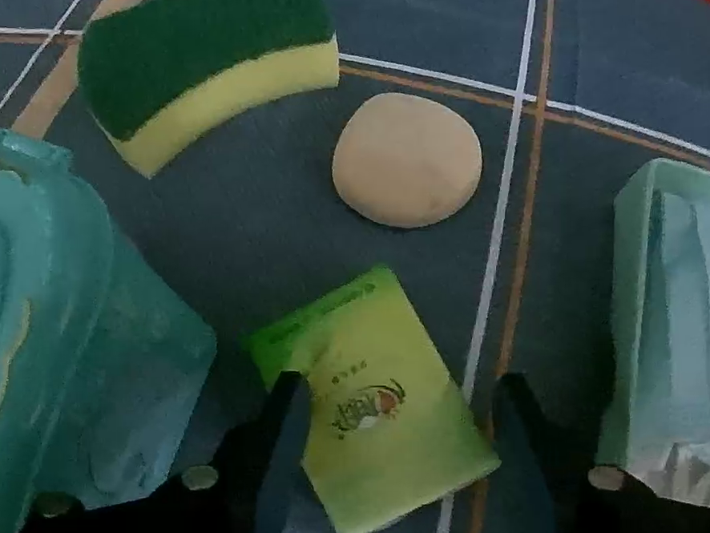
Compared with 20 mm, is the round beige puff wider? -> yep
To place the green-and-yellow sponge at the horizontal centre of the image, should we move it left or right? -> right
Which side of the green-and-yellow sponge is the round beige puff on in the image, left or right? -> right
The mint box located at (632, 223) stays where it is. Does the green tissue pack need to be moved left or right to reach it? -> right
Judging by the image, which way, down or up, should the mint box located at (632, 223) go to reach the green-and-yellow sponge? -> up
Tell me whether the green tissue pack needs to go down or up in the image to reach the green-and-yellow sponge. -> up
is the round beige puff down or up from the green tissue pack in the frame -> up
